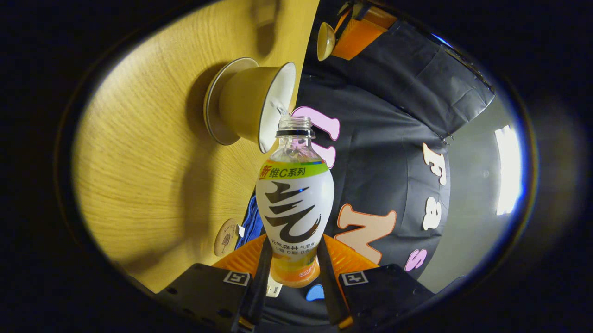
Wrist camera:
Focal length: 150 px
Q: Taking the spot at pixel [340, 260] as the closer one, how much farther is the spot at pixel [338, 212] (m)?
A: 0.557
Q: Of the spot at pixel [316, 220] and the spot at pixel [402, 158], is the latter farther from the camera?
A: yes
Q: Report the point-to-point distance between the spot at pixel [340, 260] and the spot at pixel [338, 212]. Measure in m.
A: 0.599
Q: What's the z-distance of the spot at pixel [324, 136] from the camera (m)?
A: 0.723
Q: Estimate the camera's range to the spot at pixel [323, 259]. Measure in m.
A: 0.086
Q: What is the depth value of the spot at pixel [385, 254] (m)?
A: 0.537
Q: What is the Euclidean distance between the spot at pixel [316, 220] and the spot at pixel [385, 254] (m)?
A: 0.773
